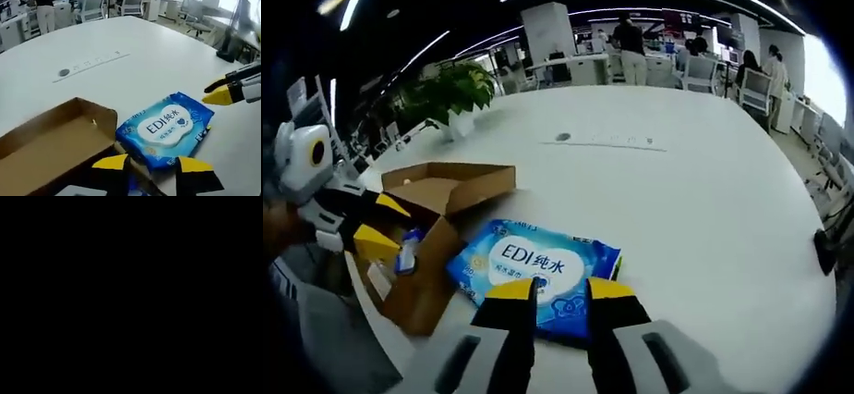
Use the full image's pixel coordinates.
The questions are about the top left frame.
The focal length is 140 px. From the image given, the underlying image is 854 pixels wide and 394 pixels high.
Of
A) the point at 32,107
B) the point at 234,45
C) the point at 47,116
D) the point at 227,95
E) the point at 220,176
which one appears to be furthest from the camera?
the point at 234,45

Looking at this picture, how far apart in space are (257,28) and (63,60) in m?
0.57

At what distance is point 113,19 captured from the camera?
0.93 metres

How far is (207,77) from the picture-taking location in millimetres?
427

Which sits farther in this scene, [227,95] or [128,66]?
[128,66]

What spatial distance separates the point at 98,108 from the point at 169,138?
12.3 cm

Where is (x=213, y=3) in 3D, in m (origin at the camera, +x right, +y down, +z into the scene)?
(2.269, -2.749, 2.941)

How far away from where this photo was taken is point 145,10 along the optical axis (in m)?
3.19

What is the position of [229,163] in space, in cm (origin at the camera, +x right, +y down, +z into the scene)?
(19.3, 13.8, 21.5)

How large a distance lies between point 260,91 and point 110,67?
408mm

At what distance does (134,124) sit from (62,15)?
2825 millimetres

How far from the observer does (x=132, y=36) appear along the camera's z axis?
2.162 ft

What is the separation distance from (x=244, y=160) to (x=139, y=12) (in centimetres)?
307.7

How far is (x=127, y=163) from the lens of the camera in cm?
10.3

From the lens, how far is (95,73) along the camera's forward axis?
16.76 inches

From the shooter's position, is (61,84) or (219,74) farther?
(219,74)

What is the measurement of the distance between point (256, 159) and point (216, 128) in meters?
0.13

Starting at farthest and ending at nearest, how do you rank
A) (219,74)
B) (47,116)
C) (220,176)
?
(219,74) → (47,116) → (220,176)

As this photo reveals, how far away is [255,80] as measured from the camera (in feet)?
0.45

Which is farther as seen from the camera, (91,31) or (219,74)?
(91,31)

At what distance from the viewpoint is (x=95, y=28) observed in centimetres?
76.8

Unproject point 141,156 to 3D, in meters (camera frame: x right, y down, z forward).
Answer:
(0.013, 0.086, 0.198)

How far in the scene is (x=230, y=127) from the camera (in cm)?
28.2
